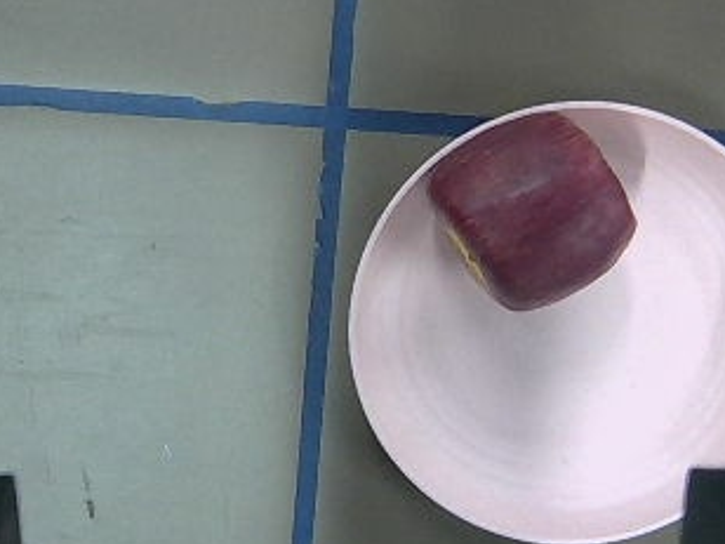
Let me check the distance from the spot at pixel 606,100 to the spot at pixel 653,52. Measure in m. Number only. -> 0.028
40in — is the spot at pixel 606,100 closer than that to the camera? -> Yes
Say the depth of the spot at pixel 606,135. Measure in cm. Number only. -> 48.0
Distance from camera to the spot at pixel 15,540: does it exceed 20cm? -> No
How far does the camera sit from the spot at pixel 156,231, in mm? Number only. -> 492
